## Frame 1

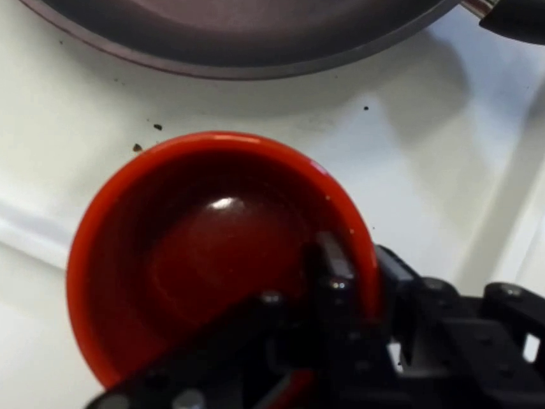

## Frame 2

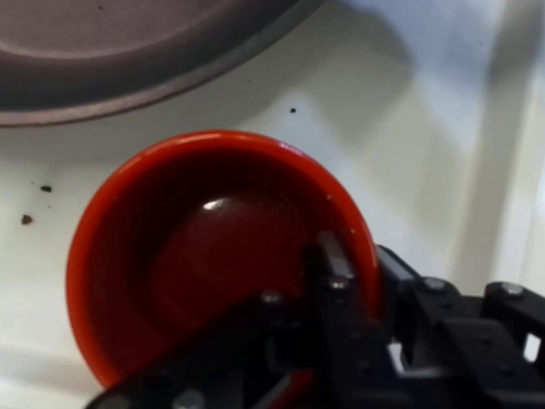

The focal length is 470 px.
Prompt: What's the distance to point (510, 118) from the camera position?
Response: 0.22 m

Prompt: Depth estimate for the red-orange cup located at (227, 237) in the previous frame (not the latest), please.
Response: 0.20 m

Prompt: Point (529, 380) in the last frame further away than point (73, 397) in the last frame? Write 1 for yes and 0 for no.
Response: 0

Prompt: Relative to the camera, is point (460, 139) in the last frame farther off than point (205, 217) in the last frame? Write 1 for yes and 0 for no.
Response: 1

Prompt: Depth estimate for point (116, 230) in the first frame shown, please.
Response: 0.16 m

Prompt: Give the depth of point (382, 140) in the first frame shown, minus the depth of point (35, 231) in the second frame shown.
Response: 0.06 m

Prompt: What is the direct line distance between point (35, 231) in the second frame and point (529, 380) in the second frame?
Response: 0.21 m

